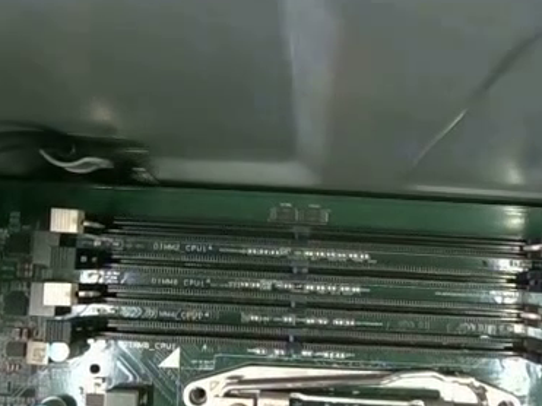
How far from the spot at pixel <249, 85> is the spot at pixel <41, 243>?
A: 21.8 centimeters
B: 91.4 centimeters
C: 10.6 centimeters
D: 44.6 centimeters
C
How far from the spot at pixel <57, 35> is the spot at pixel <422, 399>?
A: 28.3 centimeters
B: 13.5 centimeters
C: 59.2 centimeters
B
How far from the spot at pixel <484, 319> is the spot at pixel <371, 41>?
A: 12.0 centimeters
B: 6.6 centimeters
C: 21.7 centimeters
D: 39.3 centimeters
A
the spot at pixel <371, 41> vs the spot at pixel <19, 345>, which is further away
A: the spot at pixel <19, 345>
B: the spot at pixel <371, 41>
A
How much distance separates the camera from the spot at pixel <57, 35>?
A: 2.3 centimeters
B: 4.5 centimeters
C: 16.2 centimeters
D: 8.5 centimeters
D
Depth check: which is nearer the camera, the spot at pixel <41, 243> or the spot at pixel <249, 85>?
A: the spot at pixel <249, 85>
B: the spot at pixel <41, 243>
A
